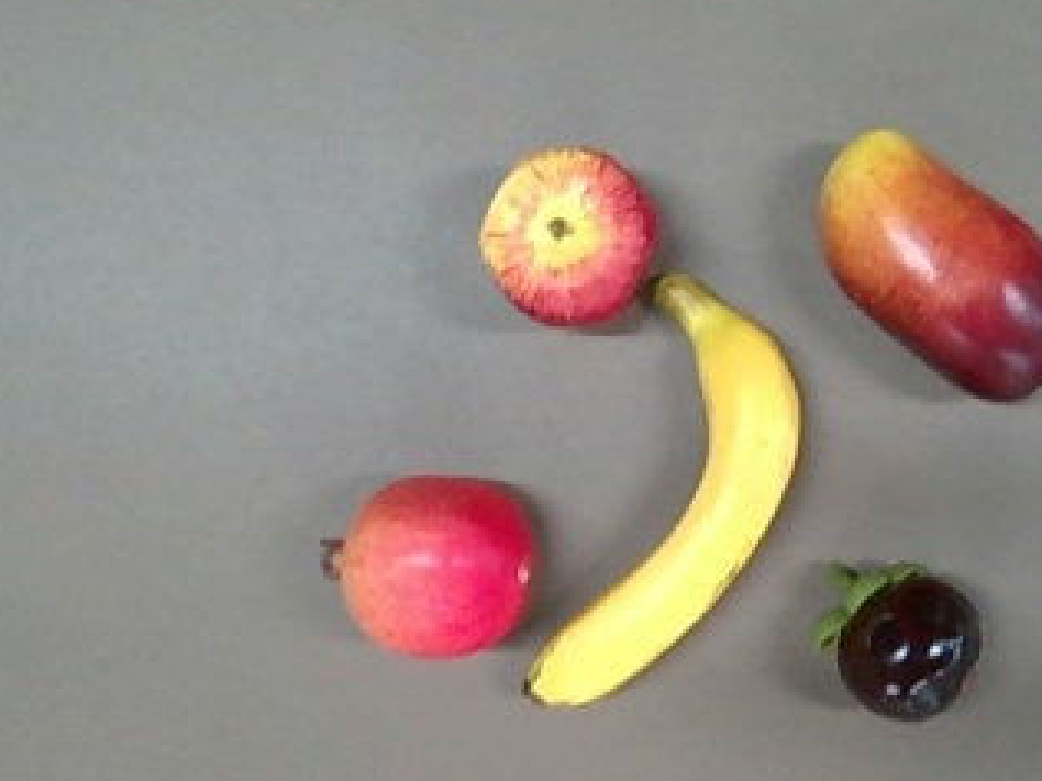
- Let me know whether the plain red fruit at (433,561) exceeds 0.07 m in width.
- yes
